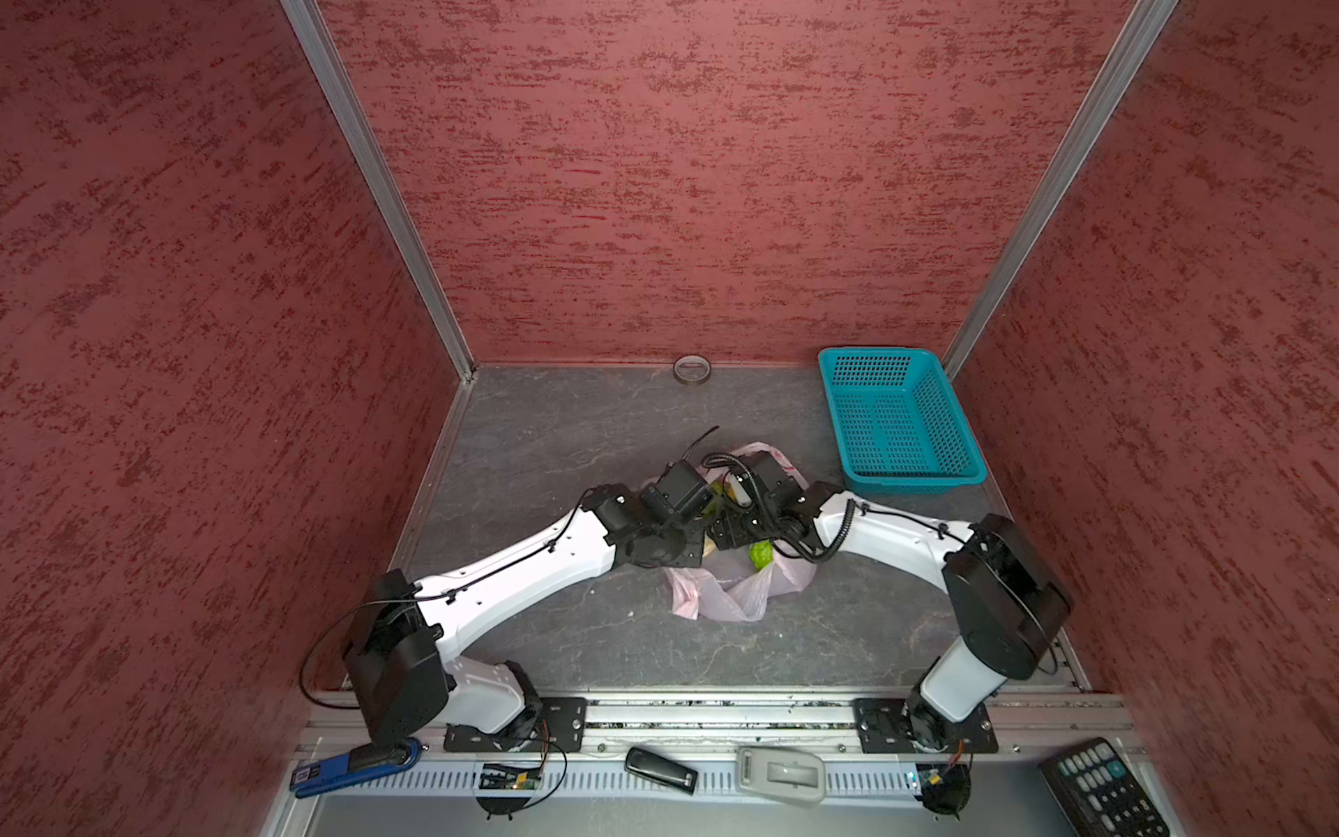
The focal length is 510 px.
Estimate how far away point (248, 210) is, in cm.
64.9
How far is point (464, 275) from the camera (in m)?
1.081
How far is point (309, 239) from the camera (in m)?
0.752
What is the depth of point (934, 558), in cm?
51.1
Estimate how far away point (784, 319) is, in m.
1.157
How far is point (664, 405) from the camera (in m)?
1.167
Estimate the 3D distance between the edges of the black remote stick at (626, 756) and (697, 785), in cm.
10.5
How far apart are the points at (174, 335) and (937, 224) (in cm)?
117.5
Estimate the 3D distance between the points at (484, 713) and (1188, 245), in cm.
109.0
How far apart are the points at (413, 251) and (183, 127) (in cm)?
43.9
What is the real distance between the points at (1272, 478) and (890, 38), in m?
0.753
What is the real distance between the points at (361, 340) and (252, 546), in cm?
37.2
